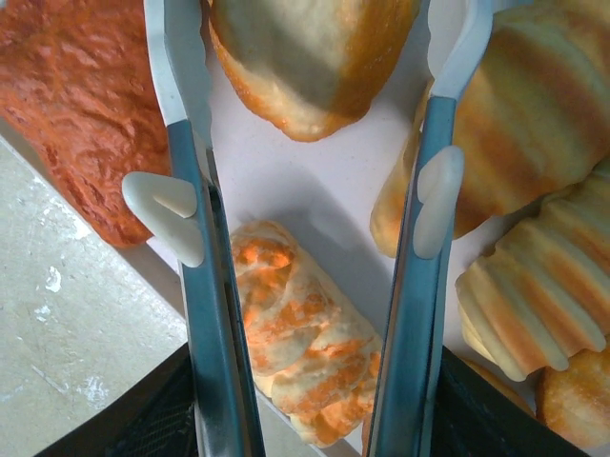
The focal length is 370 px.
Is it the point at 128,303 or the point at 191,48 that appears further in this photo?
the point at 128,303

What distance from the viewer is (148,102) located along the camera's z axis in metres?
0.151

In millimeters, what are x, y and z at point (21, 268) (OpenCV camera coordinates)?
(-162, 24, 211)

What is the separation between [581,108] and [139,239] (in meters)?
0.195

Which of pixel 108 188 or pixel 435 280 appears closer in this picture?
pixel 435 280

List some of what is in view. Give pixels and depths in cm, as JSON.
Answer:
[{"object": "oval roll", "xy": [305, 57], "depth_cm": 12.8}]

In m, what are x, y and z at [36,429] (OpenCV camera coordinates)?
(-0.169, 0.128, 0.233)

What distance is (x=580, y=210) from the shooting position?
0.157 m

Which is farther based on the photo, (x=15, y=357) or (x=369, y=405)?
(x=15, y=357)

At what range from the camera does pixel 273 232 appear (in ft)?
0.547

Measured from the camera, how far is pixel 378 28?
5.08 inches

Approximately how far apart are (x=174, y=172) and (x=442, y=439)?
83 millimetres

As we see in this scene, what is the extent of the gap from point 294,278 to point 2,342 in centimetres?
19.2

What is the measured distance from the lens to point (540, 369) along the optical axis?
20.2cm

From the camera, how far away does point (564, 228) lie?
158 millimetres

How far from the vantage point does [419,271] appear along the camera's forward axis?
0.247ft

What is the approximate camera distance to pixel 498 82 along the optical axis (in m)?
0.135

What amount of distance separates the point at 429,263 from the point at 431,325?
1.2 centimetres
